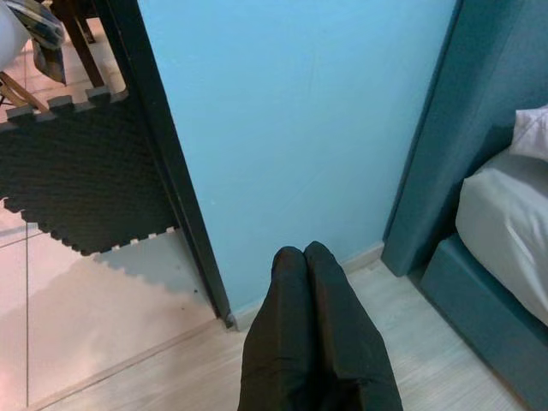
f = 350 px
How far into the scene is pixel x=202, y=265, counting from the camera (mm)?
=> 618 mm from the camera.
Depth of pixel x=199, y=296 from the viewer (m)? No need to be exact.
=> About 0.86 m from the camera.
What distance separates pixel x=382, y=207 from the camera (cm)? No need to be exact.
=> About 75 cm.
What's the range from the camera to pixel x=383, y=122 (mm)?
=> It's roughly 558 mm from the lens.
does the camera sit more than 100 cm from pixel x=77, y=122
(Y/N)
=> N
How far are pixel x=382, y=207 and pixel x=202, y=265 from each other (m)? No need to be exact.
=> Just about 0.39 m.
